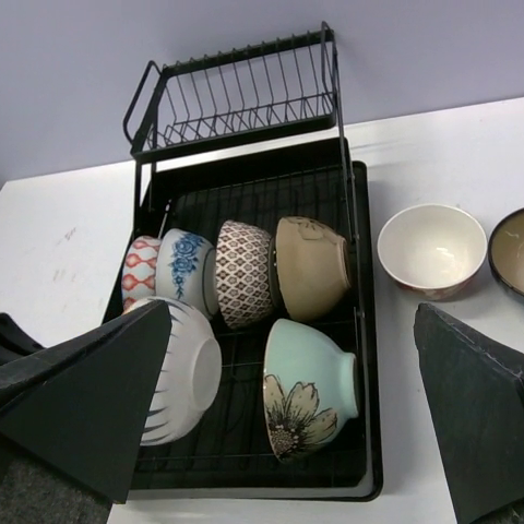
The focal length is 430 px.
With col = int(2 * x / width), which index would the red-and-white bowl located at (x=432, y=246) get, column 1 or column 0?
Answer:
column 1
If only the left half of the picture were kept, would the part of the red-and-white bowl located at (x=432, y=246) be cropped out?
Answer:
yes
